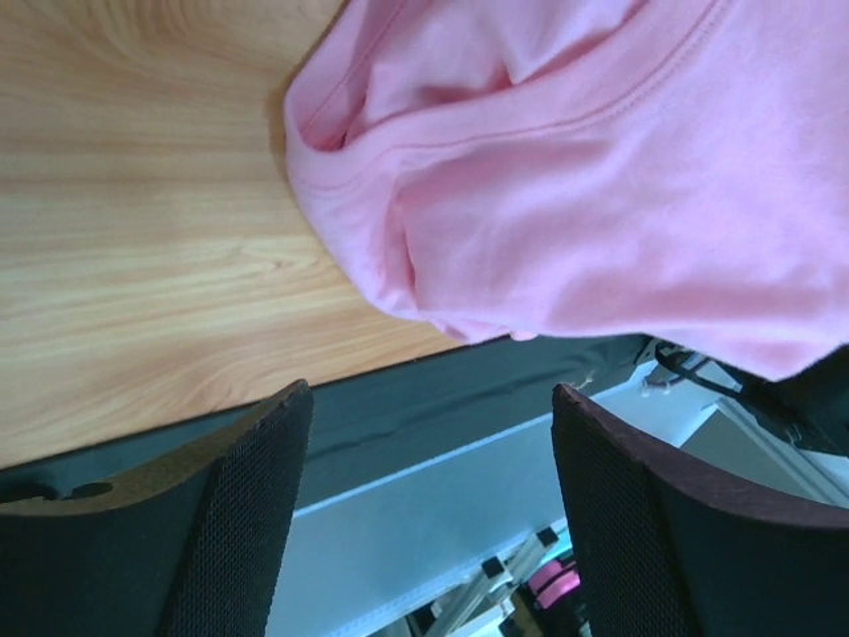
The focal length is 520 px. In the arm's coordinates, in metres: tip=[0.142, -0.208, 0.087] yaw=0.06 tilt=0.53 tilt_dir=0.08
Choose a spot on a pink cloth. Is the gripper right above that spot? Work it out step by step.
Pink cloth: at (523, 166)
Where the gripper would land: (335, 254)
Gap right in the picture ≈ 0.062 m
Gap up in the picture ≈ 0.030 m
Picture right, in the arm's axes = (cos(yaw), sin(yaw)) = (cos(0.06), sin(0.06)) = (0.998, 0.060)
Picture up, in the arm's axes = (-sin(yaw), cos(yaw)) = (-0.060, 0.998)
Move = gap right × picture right + gap up × picture up = 0.062 × (0.998, 0.060) + 0.030 × (-0.060, 0.998) = (0.060, 0.034) m
New position = tip + move = (0.142, -0.208) + (0.060, 0.034) = (0.202, -0.174) m
Length of the move = √(0.060² + 0.034²) = 0.069 m
Lined up (within 0.02 m)? 0.069 ≥ 0.02, so no
